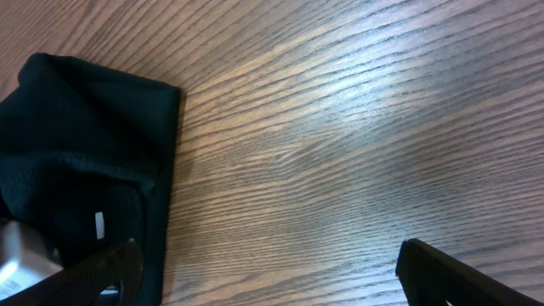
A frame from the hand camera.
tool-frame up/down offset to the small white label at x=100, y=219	Down 8 centimeters.
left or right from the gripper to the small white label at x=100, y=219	Left.
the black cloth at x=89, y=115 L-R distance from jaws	Left 14 centimeters.
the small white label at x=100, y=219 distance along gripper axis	12 centimeters.
